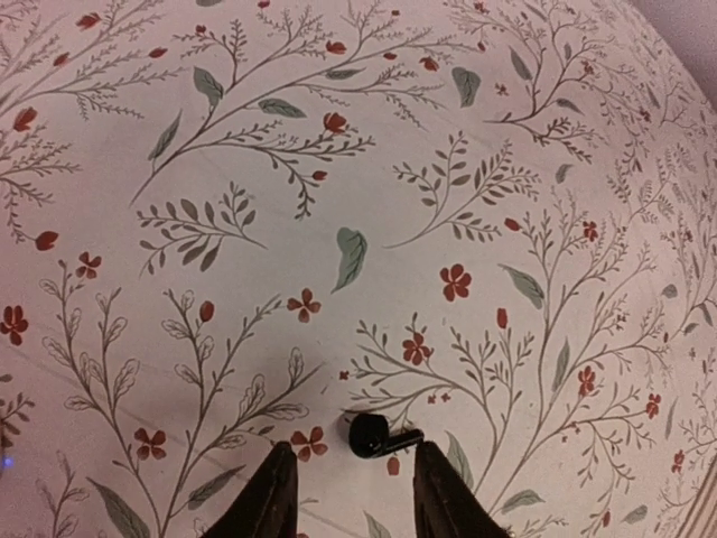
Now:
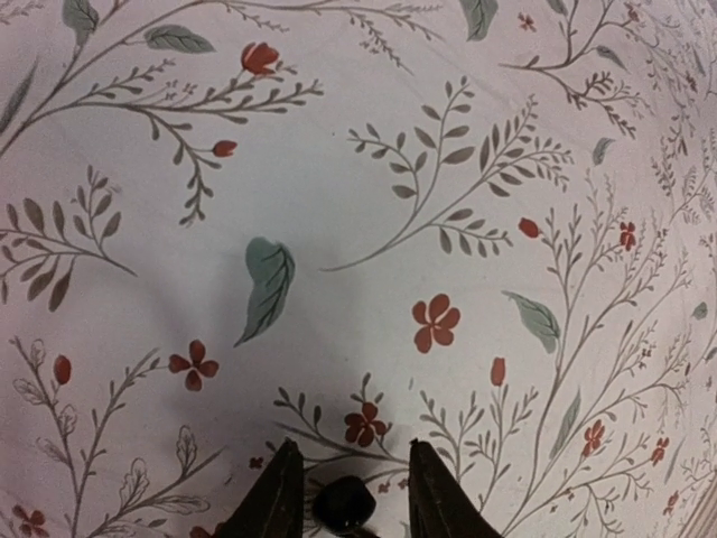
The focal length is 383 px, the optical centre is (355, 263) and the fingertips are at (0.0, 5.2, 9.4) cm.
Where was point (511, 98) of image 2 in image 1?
[493, 142]
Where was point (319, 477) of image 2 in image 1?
[387, 388]
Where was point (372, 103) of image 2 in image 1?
[405, 149]
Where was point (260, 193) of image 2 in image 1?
[343, 201]
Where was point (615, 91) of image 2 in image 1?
[572, 130]
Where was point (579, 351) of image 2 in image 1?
[561, 310]
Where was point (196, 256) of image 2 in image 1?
[305, 237]
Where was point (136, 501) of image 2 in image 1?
[252, 411]
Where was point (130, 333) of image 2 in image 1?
[261, 284]
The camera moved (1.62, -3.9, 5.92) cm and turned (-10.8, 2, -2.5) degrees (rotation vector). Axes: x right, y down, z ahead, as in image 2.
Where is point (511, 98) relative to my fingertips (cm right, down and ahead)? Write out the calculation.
In image 1: (493, 142)
Lens distortion: too large to triangulate
Depth ≈ 12.4 cm
Right of the camera ≈ 5.7 cm
Down from the camera ≈ -6.1 cm
Offset = (right, down, depth) - fingertips = (5.7, -6.1, 12.4) - (0.0, 5.2, 9.4) = (5.7, -11.3, 3.0) cm
Would the fingertips close on that exact spot? no
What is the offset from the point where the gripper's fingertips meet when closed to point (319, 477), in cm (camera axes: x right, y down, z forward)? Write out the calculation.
In image 1: (387, 388)
Lens distortion: too large to triangulate
Depth ≈ 9.7 cm
Right of the camera ≈ -1.0 cm
Down from the camera ≈ 6.1 cm
Offset = (right, down, depth) - fingertips = (-1.0, 6.1, 9.7) - (0.0, 5.2, 9.4) = (-1.0, 0.9, 0.3) cm
Would the fingertips close on that exact spot? yes
